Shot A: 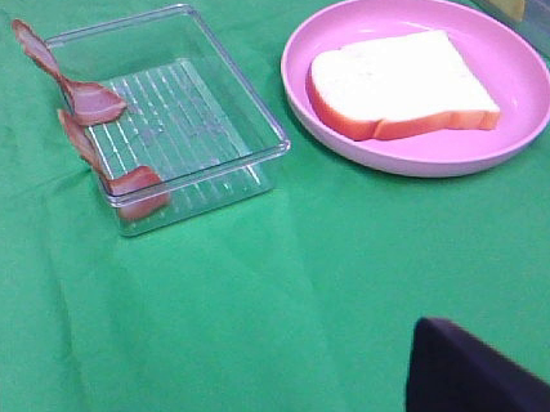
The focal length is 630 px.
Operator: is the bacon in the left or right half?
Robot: left
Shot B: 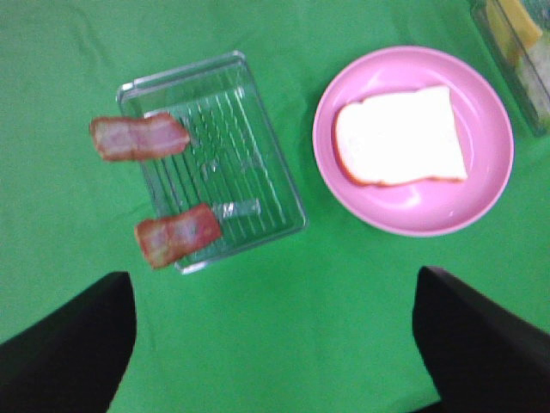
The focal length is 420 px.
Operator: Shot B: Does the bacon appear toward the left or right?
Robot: left
